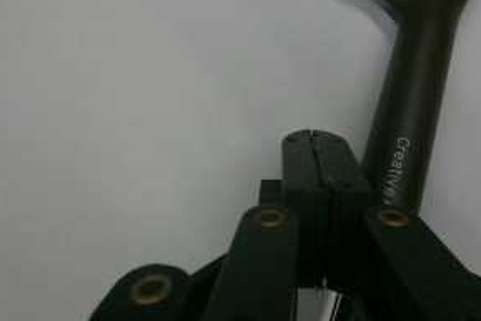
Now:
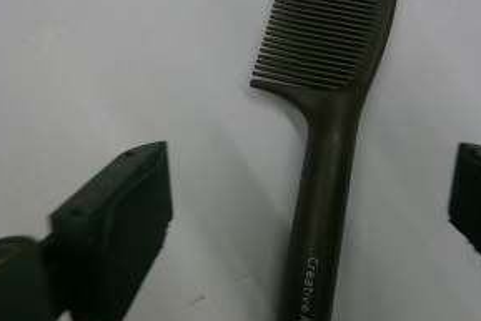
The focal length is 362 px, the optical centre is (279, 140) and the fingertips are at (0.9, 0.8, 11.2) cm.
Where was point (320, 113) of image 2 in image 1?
[414, 9]
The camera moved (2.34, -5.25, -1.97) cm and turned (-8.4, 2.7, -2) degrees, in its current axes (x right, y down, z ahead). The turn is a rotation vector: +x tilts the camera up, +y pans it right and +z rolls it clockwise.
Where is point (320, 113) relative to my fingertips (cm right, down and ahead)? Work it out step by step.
Match in image 1: (414, 9)
Lens distortion: small
Corrected for the turn = (414, 9) rotated by (8.4, -2.7, 2) degrees = (409, -47)
Shift in y = -47 - 113 = -160 px
Pixels from centre = -47 - 140 = -187 px
Depth = (focal length * move down - pixels from centre * move ahead) / shift = (362 * (-5.25) - (-187) * (-1.97)) / (-160) = (-1900.5 - 368.39) / (-160) = -2268.89 / (-160) = 14.2 cm
Right of the camera = (x - centre x) * depth / focal length = (320 - 279) * 14.2 / 362 = 1.6 cm
Down from the camera = (y - centre y) * depth / focal length = (113 - 140) * 14.2 / 362 = -1.1 cm
From the fingertips = (right, down, depth) - fingertips = (1.6, -1.1, 14.2) - (0.9, 0.8, 11.2) = (0.7, -1.9, 3.0) cm
Between the fingers? no
